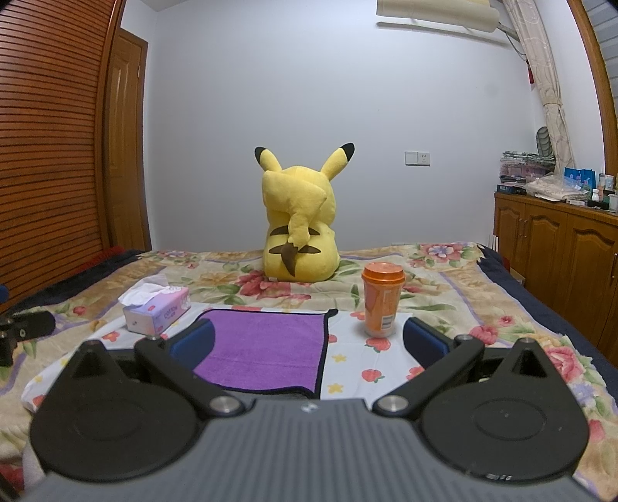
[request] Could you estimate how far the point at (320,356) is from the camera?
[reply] 0.480m
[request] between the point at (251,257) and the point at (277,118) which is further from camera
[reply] The point at (277,118)
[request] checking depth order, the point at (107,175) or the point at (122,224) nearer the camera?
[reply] The point at (107,175)
